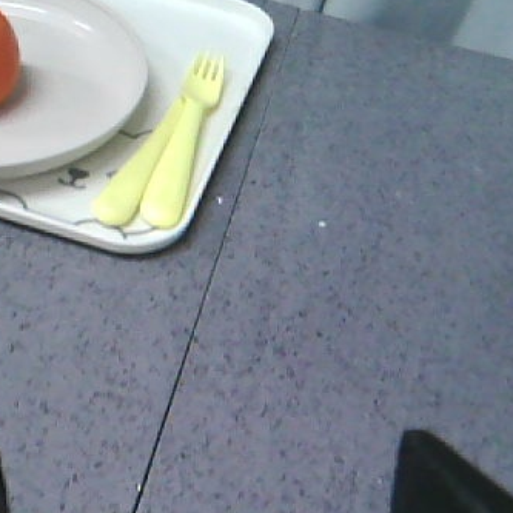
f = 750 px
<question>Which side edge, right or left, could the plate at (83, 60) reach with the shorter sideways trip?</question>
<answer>Left</answer>
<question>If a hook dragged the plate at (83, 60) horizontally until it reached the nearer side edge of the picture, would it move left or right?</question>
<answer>Left</answer>
